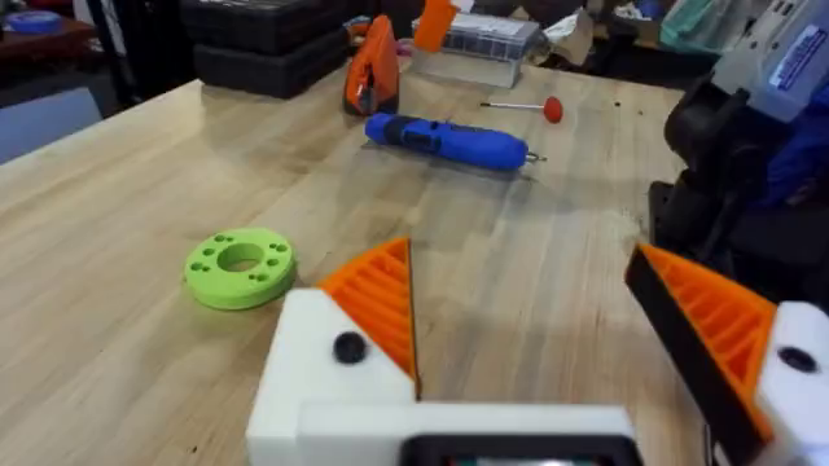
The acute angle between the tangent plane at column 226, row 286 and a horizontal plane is 6°.
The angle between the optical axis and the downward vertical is 53°.
